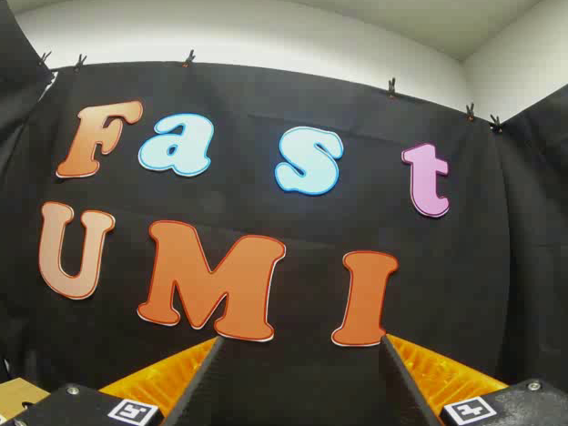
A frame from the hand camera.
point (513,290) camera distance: 34 inches.
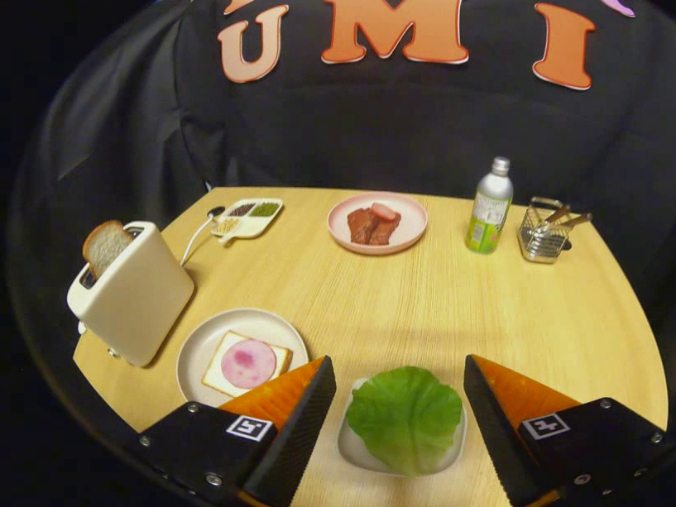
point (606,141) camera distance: 14 inches.
